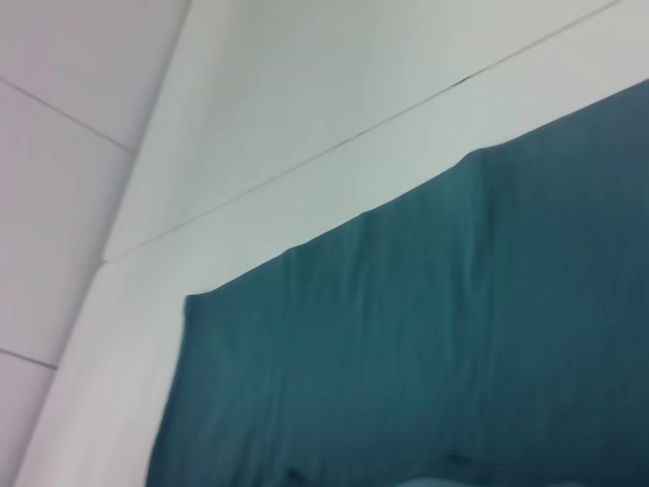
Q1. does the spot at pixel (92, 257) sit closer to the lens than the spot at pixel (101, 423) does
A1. no

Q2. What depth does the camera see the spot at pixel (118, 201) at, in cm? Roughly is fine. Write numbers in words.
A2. one hundred four centimetres

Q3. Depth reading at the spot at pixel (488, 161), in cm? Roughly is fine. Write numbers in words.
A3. forty-one centimetres

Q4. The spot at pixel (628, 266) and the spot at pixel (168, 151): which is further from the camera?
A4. the spot at pixel (168, 151)

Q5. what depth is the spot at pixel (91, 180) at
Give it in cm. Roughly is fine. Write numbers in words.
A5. one hundred two centimetres

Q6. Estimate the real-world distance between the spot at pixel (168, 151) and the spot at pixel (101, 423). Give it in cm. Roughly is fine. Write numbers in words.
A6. forty-two centimetres

